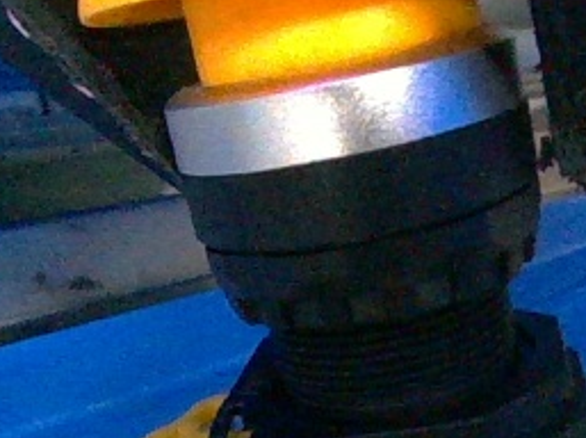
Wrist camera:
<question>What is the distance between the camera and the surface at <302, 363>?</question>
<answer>7.8 centimetres</answer>
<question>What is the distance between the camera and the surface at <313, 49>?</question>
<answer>7.0 centimetres</answer>
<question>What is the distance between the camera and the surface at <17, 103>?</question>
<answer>39.5 centimetres</answer>
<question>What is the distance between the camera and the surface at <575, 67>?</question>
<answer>7.0 centimetres</answer>
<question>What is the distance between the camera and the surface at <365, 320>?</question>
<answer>7.1 centimetres</answer>
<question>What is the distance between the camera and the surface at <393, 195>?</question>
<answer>6.8 centimetres</answer>
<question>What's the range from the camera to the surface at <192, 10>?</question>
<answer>7.3 centimetres</answer>
